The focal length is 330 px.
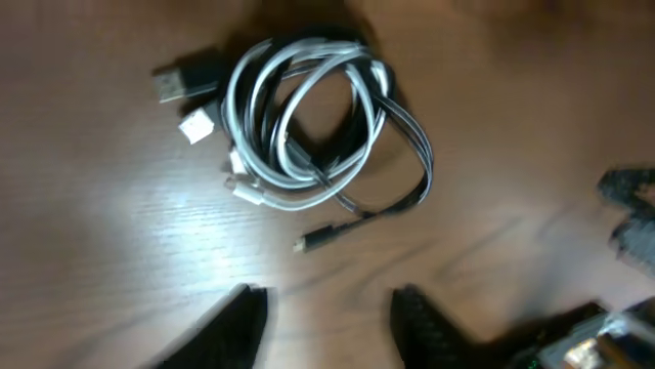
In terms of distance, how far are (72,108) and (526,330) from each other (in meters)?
0.56

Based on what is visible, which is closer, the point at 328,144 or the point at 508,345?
the point at 328,144

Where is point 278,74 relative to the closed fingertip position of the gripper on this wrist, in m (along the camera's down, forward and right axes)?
(-0.087, 0.065, -0.024)

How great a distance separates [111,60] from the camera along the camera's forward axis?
0.15 m

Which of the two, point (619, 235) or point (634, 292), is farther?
point (634, 292)

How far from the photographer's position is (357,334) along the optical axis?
31.0 centimetres

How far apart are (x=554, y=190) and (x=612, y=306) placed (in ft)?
1.28

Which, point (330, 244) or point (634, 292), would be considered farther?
point (634, 292)

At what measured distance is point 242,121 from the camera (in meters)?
0.17

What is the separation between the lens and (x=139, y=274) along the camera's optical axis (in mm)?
199

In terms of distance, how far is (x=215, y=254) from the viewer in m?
0.21

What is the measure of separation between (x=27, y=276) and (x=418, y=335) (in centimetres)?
20.8

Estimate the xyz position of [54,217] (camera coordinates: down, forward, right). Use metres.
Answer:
(0.017, 0.168, -0.141)

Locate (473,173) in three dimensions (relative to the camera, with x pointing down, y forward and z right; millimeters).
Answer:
(-10, 284, 123)

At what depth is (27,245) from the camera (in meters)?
0.17

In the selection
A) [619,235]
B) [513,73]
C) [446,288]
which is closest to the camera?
[619,235]

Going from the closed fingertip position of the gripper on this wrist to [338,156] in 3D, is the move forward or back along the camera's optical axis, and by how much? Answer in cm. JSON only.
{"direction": "forward", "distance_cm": 10.8}

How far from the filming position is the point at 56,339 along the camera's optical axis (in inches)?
7.68

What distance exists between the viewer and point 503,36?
23.7 cm

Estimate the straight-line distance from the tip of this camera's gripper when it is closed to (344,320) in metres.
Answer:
0.22

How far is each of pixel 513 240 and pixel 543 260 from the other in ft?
0.29

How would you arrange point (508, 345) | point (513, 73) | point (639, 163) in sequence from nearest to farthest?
point (513, 73), point (639, 163), point (508, 345)

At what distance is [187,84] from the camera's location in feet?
0.52

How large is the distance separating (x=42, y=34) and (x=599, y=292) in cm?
70.1

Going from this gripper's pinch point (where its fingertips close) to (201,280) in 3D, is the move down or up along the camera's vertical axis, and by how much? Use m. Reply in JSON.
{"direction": "down", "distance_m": 0.029}

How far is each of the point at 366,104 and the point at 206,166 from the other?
0.320ft

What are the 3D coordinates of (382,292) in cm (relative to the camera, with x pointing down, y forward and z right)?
(9.7, 30.0, 4.7)
